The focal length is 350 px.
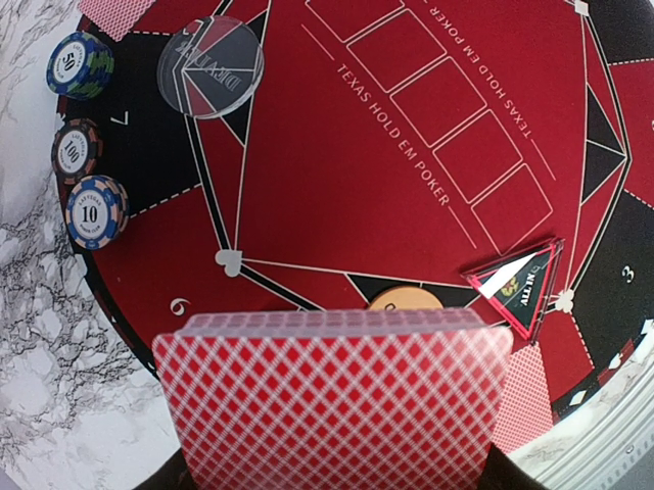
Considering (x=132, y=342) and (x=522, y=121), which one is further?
(x=132, y=342)

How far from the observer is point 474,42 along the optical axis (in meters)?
0.163

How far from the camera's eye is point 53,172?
175mm

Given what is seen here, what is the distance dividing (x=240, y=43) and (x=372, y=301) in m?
0.160

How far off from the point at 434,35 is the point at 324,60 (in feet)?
0.214

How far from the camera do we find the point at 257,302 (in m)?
0.187

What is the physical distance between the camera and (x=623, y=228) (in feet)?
0.592

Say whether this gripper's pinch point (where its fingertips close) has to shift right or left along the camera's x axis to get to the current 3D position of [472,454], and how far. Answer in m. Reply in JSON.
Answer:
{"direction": "right", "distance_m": 0.027}

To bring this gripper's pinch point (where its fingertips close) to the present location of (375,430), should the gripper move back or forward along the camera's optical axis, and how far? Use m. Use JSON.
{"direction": "back", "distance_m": 0.038}

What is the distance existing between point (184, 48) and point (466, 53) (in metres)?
0.159

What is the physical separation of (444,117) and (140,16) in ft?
0.642

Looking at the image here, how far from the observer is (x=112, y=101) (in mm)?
167

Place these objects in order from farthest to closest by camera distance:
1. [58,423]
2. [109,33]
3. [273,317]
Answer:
[58,423], [109,33], [273,317]

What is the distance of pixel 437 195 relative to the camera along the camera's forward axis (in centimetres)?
17.8

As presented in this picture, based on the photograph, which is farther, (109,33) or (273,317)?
(109,33)

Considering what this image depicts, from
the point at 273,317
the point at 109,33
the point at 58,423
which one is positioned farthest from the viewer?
the point at 58,423

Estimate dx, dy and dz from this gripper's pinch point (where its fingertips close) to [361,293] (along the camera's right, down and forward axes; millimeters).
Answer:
(14, -31, 93)

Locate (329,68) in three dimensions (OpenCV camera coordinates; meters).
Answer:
(-0.002, -0.098, 0.167)

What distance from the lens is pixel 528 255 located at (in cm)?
18.0

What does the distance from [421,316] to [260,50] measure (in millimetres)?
167

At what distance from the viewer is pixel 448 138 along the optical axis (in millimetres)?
173

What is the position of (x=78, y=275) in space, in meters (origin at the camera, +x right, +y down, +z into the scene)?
(-0.170, 0.015, 0.186)

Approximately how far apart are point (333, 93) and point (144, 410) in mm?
240

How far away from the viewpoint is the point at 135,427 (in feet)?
0.674

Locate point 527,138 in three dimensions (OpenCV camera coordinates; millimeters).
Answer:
(113, -66, 172)

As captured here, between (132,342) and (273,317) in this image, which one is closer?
(273,317)

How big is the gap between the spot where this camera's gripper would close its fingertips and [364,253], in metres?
0.105
